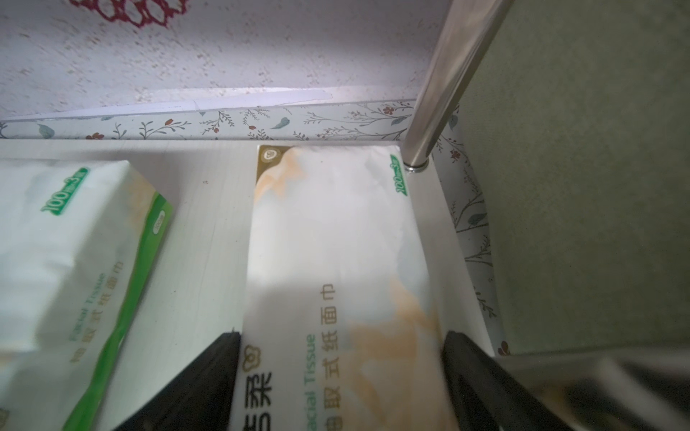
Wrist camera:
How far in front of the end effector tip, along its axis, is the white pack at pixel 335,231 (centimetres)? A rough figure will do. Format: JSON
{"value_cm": 3}
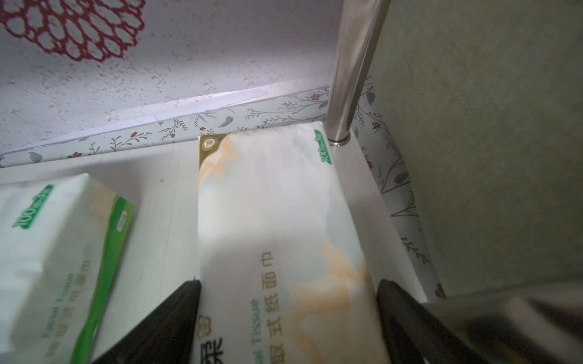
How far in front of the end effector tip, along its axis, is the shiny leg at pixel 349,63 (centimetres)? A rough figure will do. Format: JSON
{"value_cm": 11}
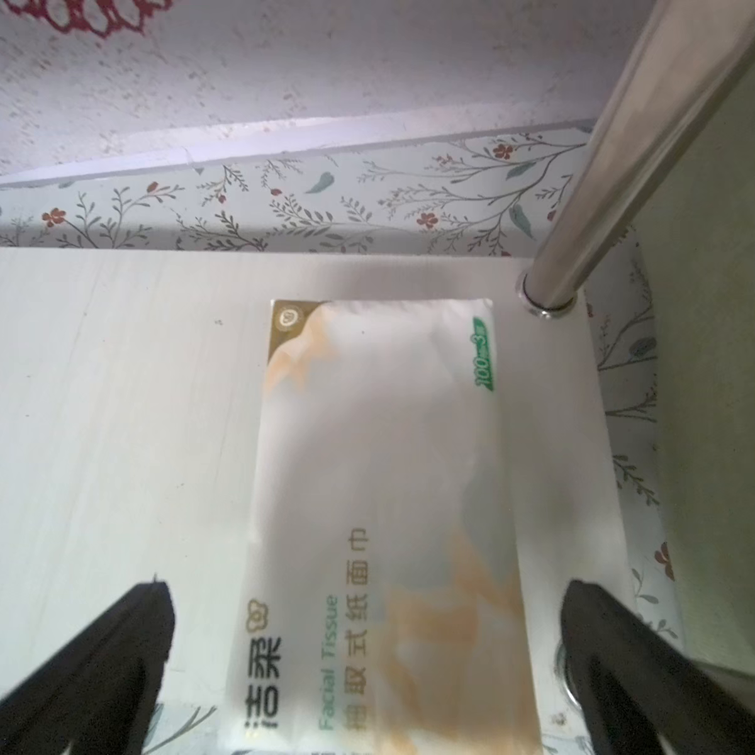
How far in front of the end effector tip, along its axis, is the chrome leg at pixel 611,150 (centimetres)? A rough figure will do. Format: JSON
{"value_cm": 10}
